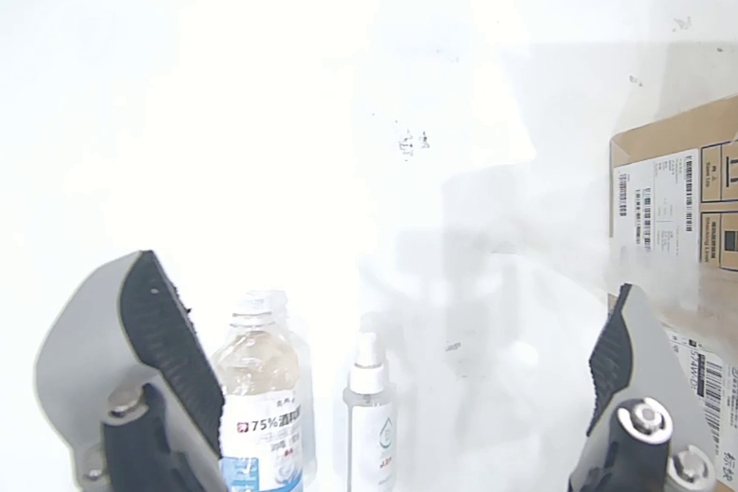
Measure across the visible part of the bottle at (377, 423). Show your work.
True span ~ 3.8 cm
Endpoints: (346, 424), (395, 423)
Apparent span = sqrt((395 - 346)**2 + (424 - 423)**2) = 49 px
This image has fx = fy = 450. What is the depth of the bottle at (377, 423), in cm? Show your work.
Depth = focal length * true span / apparent span = 450 * 3.8 / 49 = 34.9 cm
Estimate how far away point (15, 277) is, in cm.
33.5
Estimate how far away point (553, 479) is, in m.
0.388
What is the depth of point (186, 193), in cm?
33.8
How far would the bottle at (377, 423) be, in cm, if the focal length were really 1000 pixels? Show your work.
Depth = focal length * true span / apparent span = 1000 * 3.8 / 49 = 77.6 cm
